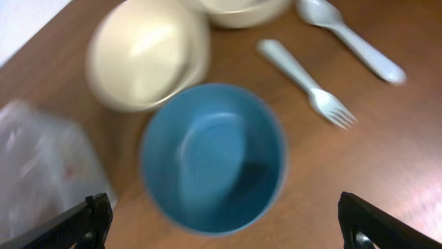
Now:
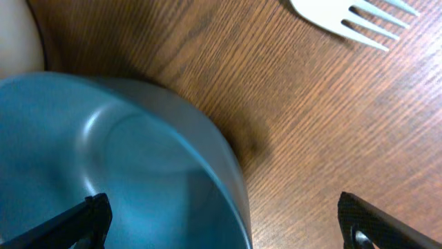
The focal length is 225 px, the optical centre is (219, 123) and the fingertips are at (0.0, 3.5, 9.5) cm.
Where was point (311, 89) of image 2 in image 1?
[315, 139]
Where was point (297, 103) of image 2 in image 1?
[308, 144]
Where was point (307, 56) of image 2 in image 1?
[315, 126]
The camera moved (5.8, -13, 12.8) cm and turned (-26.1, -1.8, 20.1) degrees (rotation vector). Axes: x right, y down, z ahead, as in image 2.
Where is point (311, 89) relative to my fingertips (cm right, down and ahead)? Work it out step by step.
Match in image 1: (315, 139)
Lens distortion: small
With the camera's turn undone = (315, 139) rotated by (26.1, 1.8, -20.1) degrees = (315, -8)
Shift in y = -8 - 89 = -97 px
Pixels from centre = -8 - 123 = -131 px
Depth = (focal length · move down - pixels from centre · move ahead) / shift = (225 · (-13) - (-131) · 12.8) / (-97) = (-2925 - (-1676.8)) / (-97) = -1248.2 / (-97) = 12.9 cm
Right of the camera = (x - centre x) · depth / focal length = (311 - 219) · 12.9 / 225 = 5.3 cm
Down from the camera = (y - centre y) · depth / focal length = (89 - 123) · 12.9 / 225 = -1.9 cm
From the fingertips = (right, down, depth) - fingertips = (5.3, -1.9, 12.9) - (0.0, 3.5, 9.5) = (5.3, -5.4, 3.4) cm
Would the fingertips close on that exact spot? no
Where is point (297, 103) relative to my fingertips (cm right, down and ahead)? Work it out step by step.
Match in image 1: (308, 144)
Lens distortion: small
With the camera's turn undone = (308, 144) rotated by (26.1, 1.8, -20.1) degrees = (308, 1)
Shift in y = 1 - 103 = -102 px
Pixels from centre = 1 - 123 = -122 px
Depth = (focal length · move down - pixels from centre · move ahead) / shift = (225 · (-13) - (-122) · 12.8) / (-102) = (-2925 - (-1561.6)) / (-102) = -1363.4 / (-102) = 13.4 cm
Right of the camera = (x - centre x) · depth / focal length = (297 - 219) · 13.4 / 225 = 4.6 cm
Down from the camera = (y - centre y) · depth / focal length = (103 - 123) · 13.4 / 225 = -1.2 cm
From the fingertips = (right, down, depth) - fingertips = (4.6, -1.2, 13.4) - (0.0, 3.5, 9.5) = (4.6, -4.7, 3.9) cm
Would the fingertips close on that exact spot? no
